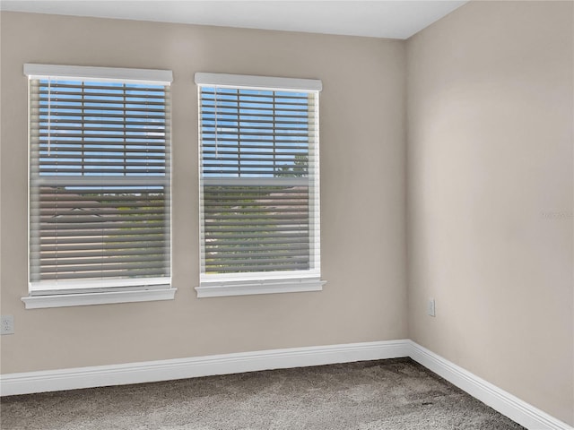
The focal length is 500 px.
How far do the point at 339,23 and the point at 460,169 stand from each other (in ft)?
4.34

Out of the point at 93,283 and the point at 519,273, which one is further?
the point at 93,283

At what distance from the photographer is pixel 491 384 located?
2.97m

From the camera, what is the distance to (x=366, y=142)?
3838 millimetres

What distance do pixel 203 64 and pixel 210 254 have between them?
4.40 ft

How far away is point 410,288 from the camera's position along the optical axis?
12.8ft

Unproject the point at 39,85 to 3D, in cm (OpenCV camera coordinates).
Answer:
(-160, -84, 326)

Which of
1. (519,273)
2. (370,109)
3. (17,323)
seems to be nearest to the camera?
(519,273)

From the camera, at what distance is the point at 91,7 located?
3168mm

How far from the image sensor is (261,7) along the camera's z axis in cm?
322

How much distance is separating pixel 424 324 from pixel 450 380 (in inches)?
18.3

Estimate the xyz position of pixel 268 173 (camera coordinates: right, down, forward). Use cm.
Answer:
(-13, -30, 367)

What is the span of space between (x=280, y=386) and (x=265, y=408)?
353 mm

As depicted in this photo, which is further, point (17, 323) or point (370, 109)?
point (370, 109)

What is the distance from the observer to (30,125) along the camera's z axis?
127 inches

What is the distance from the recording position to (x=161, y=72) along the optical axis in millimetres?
3410

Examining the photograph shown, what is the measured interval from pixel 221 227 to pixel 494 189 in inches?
71.5

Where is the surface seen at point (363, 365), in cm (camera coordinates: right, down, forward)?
(57, 112, 372)

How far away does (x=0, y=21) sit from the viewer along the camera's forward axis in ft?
10.4

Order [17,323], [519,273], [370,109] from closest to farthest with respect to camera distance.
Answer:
[519,273], [17,323], [370,109]

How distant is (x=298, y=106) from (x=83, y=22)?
154cm

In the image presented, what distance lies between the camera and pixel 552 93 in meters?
2.48
